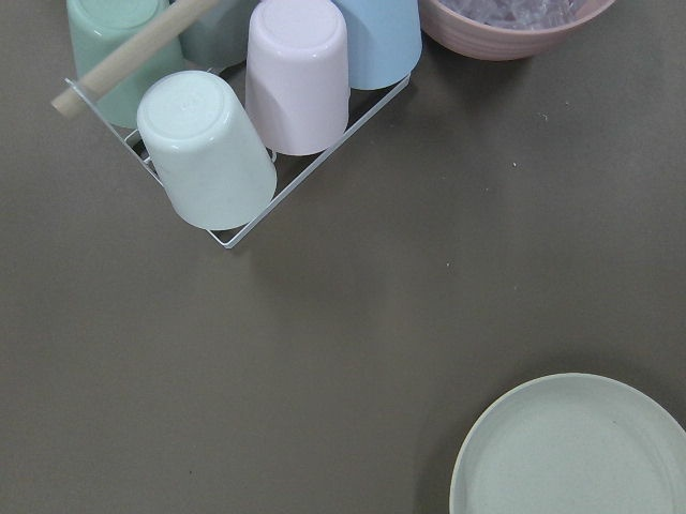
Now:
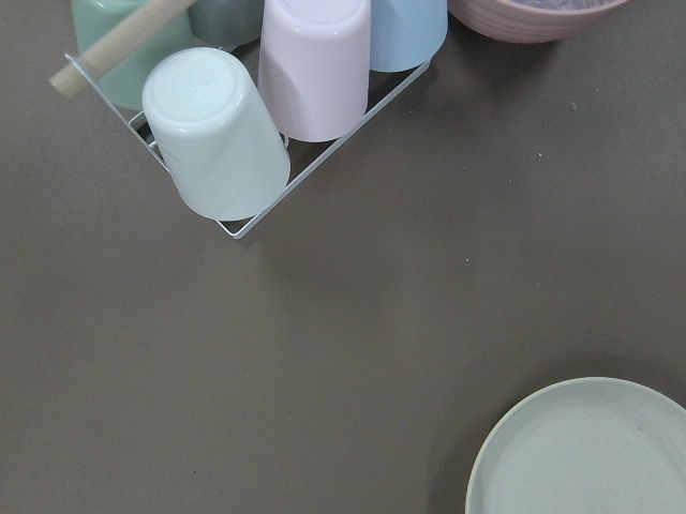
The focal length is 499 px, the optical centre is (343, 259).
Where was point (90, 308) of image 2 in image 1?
[88, 317]
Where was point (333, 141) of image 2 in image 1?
[318, 155]
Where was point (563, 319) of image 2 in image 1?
[539, 319]
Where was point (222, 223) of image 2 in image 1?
[213, 232]
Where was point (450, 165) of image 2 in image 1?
[430, 175]
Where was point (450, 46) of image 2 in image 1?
[428, 64]
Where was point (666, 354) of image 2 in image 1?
[638, 351]
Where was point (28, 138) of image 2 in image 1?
[28, 156]
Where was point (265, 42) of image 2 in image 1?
[250, 65]
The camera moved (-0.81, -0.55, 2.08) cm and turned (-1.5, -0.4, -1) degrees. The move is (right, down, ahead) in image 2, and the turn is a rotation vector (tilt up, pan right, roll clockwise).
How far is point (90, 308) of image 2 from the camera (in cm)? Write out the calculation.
In image 1: (88, 317)
Lens distortion: small
Without the rotation = (88, 317) rotated by (1.5, 0.4, 1) degrees = (92, 299)
Parallax in y = 299 - 308 = -9 px, too small to triangulate
Depth by eye ≈ 39.6 cm
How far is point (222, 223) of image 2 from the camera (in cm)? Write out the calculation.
In image 1: (213, 232)
Lens distortion: small
Without the rotation = (213, 232) rotated by (1.5, 0.4, 1) degrees = (217, 217)
Parallax in y = 217 - 223 = -6 px, too small to triangulate
Depth by eye ≈ 40.6 cm
